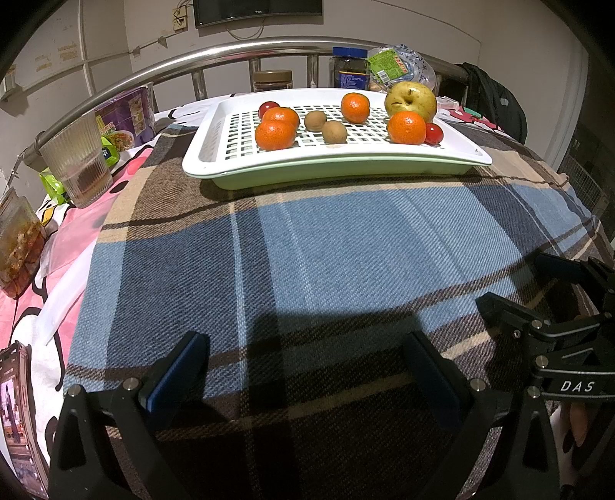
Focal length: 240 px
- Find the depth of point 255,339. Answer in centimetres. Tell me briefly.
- Measured from the camera, point 255,339 is 11.1 cm away.
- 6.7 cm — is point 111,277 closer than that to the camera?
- No
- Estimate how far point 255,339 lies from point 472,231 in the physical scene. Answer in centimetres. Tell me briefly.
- Between point 472,231 and point 255,339, the distance is 18.3 cm.
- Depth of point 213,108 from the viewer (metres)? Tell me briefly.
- Looking through the camera, point 213,108 is about 0.256 m away.
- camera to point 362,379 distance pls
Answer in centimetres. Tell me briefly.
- The distance between the lens and point 362,379 is 9.9 cm.
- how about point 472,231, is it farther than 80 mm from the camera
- Yes
